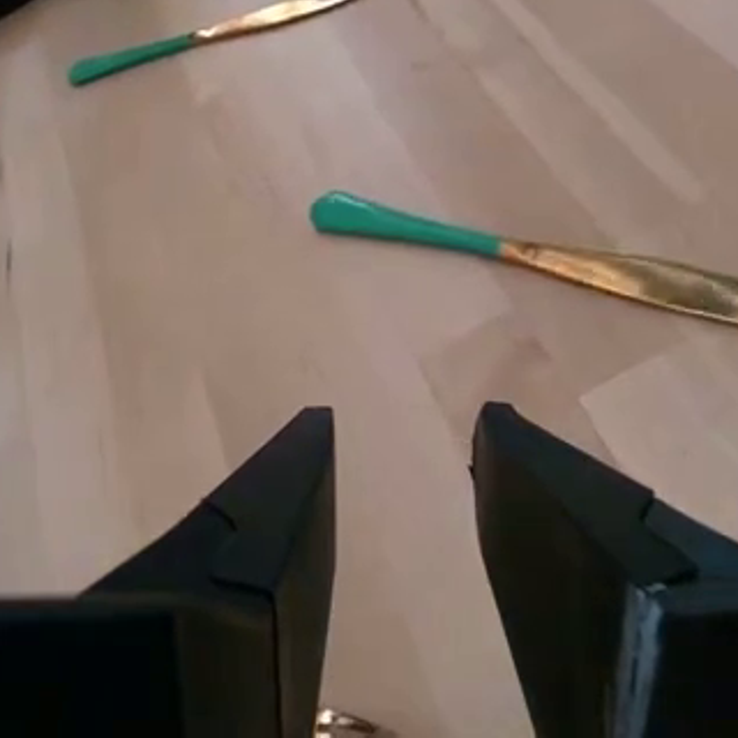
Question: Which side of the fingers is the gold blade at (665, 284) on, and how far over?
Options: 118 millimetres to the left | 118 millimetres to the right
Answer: 118 millimetres to the right

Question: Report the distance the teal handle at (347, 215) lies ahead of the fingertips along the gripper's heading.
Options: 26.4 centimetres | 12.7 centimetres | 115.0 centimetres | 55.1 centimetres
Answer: 26.4 centimetres

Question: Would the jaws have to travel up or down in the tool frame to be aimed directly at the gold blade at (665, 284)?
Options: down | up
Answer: down

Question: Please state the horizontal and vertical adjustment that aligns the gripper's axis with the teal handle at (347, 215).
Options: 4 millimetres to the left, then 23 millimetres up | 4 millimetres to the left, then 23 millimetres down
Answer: 4 millimetres to the left, then 23 millimetres down

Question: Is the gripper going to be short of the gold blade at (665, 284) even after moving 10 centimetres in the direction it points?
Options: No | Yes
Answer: Yes

